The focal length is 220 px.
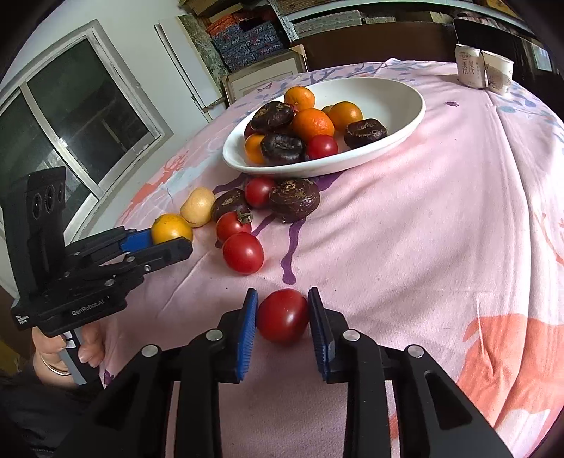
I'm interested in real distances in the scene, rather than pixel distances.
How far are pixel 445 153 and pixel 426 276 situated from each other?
0.440 ft

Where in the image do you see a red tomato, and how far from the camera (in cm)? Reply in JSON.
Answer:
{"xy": [283, 315], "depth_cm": 10.5}

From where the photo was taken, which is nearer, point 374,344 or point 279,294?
point 374,344

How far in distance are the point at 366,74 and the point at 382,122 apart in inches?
12.03

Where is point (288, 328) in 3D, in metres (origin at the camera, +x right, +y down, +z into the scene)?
(0.003, 0.045, 0.104)

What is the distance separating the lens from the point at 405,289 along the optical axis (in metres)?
0.108

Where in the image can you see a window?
(70, 116)

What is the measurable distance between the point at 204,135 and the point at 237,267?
43.4 cm

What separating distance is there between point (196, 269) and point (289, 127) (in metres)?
0.167

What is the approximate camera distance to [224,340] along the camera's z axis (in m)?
0.076

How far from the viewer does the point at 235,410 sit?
0.096m

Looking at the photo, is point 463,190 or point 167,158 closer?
point 463,190

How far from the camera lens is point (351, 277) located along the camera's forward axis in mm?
128

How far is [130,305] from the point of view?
196mm

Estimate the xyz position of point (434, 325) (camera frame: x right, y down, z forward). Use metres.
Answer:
(0.079, 0.045, 0.087)

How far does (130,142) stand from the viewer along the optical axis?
40.48 inches

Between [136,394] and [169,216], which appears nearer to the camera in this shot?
[136,394]

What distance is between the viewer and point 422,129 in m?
0.185

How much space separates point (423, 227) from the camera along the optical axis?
0.126m
